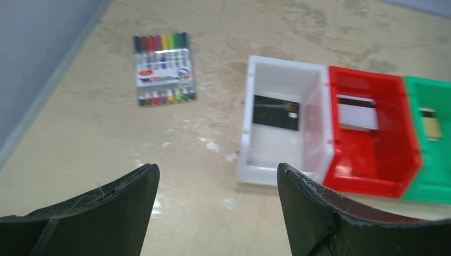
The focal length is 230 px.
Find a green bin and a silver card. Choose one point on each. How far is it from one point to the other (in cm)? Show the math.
Green bin: at (425, 85), depth ≈ 35.0 cm
Silver card: at (357, 114), depth ≈ 38.2 cm
Offset across the image ≈ 9.9 cm
Depth offset = 38.2 − 35.0 = 3.2 cm
Distance = √(offset across the image² + depth offset²) = √(9.9² + 3.2²) = 10.4 cm
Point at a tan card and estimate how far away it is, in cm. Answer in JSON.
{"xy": [432, 125], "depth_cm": 39.5}
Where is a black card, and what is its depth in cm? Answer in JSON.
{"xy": [275, 112], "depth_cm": 39.2}
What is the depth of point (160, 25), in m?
0.450
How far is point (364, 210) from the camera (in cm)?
7.3
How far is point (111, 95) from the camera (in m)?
0.387
